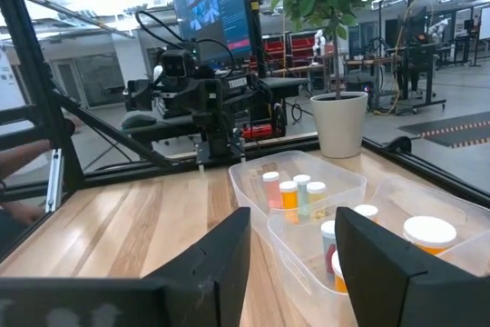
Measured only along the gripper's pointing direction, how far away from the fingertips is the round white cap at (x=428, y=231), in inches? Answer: 5.9 in
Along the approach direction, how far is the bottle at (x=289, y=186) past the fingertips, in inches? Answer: 12.3 in
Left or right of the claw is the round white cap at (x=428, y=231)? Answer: Right
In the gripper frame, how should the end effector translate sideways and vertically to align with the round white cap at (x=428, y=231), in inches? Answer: 6.2 in to the right, 4.2 in down
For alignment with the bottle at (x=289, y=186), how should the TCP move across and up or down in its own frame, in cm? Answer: 3.7 cm to the right, 13.2 cm down
